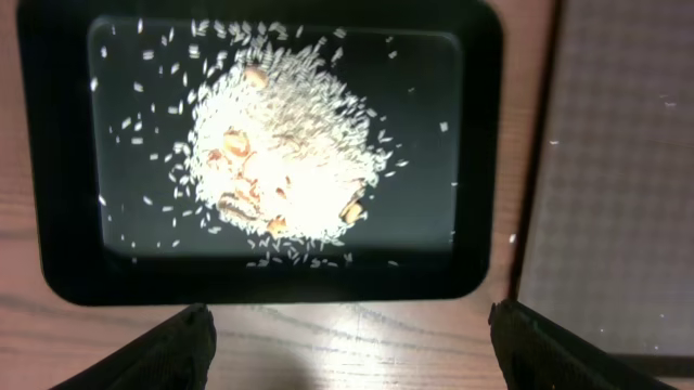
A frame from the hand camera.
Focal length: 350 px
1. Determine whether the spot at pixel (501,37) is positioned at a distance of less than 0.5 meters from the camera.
yes
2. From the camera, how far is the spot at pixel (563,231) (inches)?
10.6
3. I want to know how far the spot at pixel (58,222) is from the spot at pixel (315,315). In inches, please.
7.0
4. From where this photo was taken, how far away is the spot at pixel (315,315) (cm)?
26.7
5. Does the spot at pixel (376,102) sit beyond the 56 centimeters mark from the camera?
no
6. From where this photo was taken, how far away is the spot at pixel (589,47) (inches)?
9.9
